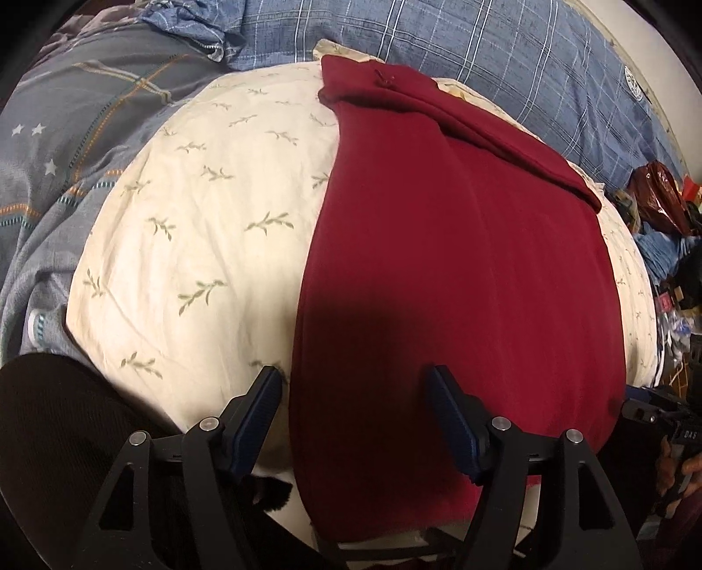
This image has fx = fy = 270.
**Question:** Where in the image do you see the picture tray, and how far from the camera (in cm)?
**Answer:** Not in this picture

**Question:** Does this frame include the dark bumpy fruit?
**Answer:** Nope

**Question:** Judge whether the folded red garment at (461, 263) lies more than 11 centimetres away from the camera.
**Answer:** Yep

